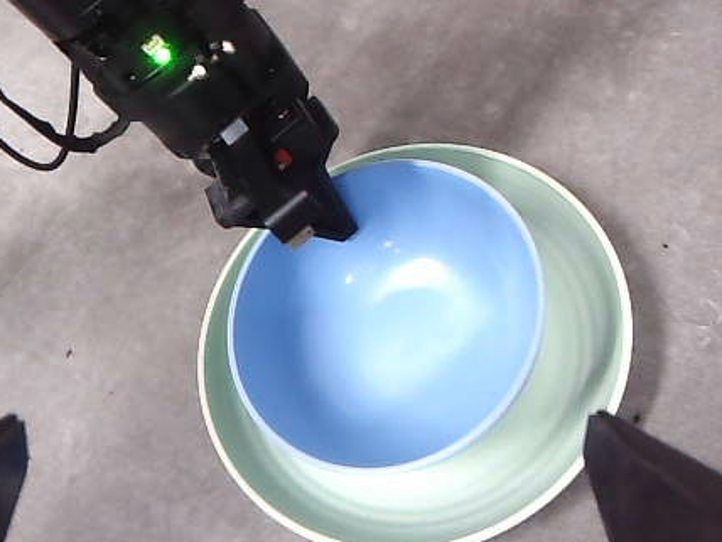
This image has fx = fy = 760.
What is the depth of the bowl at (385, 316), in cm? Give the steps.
Actual size ≈ 13.8 cm
Edge pixels: (386, 161), (386, 466)
Size in pixels = 466 - 161 = 305 px
Depth = focal length × actual size / size in pixels = 760 × 13.8 / 305 = 34.4 cm
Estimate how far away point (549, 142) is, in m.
0.398
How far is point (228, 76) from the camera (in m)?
0.285
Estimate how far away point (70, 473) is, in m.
0.404
